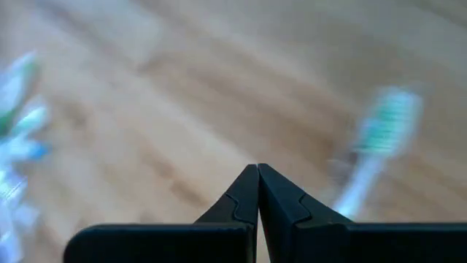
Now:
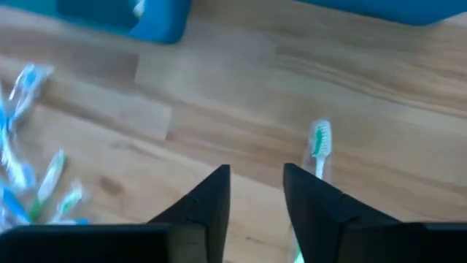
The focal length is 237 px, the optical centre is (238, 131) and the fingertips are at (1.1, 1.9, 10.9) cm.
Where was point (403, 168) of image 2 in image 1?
out of view
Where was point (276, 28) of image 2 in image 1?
out of view
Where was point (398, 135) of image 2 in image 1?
out of view
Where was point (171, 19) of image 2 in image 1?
out of view
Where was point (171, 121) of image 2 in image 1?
[159, 44]
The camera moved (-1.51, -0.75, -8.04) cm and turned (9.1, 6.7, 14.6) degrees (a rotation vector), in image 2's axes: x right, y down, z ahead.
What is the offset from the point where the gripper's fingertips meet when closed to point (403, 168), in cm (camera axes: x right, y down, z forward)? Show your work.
Match in image 1: out of view, so can't triangulate
Estimated depth ≈ 18.4 cm
Right of the camera ≈ 13.0 cm
Down from the camera ≈ 2.9 cm
Offset = (right, down, depth) - fingertips = (13.0, 2.9, 18.4) - (1.1, 1.9, 10.9) = (11.9, 1.0, 7.5) cm
Between the fingers? no
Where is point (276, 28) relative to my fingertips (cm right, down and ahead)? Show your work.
Match in image 1: out of view, so can't triangulate
Estimated depth ≈ 20.2 cm
Right of the camera = (x - centre x) × depth / focal length = (276 - 238) × 20.2 / 237 = 3.2 cm
Down from the camera = (y - centre y) × depth / focal length = (28 - 131) × 20.2 / 237 = -8.8 cm
Offset = (right, down, depth) - fingertips = (3.2, -8.8, 20.2) - (1.1, 1.9, 10.9) = (2.1, -10.7, 9.3) cm
Between the fingers? no
